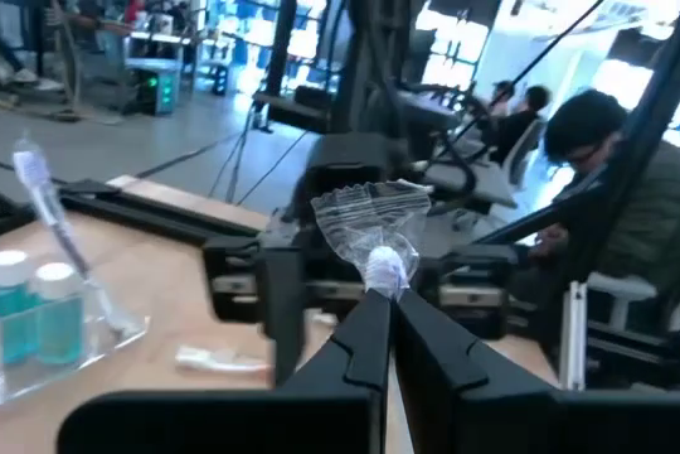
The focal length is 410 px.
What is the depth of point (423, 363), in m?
0.075
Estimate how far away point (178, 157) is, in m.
3.449
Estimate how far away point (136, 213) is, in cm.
59.3
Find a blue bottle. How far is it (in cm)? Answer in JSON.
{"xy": [11, 302], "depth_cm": 32.2}
